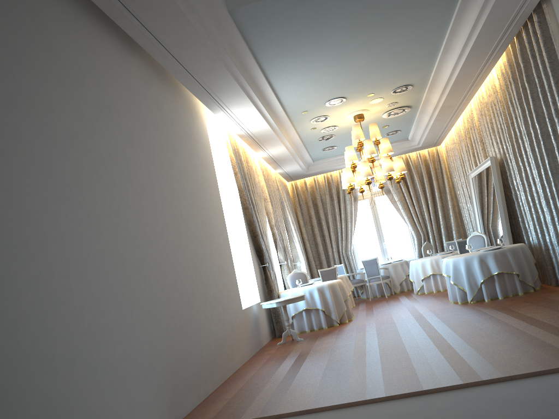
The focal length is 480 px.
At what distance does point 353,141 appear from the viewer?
10931 mm

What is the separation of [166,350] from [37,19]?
322 centimetres

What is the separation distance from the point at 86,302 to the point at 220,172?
6.15 metres

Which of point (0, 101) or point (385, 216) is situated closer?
point (0, 101)

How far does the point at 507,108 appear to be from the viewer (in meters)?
8.91

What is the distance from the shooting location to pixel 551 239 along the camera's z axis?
27.5 ft

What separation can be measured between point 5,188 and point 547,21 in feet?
23.0

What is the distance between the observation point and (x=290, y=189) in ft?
52.8

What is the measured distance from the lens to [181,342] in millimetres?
5274

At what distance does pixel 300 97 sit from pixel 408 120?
4.37 metres

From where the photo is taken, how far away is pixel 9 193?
10.3 ft

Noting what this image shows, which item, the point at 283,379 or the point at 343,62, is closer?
the point at 283,379

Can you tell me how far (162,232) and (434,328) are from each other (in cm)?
408

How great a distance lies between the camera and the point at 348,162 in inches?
417

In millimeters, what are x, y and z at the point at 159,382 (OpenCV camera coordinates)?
(-1133, 1639, 4577)

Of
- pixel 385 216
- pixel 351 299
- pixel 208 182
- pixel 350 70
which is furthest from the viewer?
pixel 385 216

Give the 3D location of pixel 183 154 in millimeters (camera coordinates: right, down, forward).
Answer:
(-1350, -769, 6781)

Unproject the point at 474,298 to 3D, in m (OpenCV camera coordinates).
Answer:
(3.46, 1.59, 8.62)

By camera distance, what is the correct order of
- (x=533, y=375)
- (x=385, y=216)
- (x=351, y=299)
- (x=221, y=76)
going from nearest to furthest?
(x=533, y=375) < (x=221, y=76) < (x=351, y=299) < (x=385, y=216)

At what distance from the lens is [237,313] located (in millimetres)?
7595

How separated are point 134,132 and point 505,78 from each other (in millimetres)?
6801

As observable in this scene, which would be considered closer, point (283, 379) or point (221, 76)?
point (283, 379)

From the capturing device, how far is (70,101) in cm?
416
